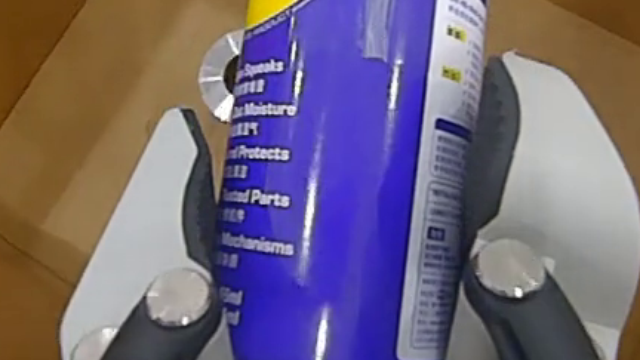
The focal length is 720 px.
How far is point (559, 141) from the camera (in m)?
0.100
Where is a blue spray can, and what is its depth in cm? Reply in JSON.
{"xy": [363, 42], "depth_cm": 10.9}
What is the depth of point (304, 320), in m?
0.101
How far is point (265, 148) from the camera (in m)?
0.110
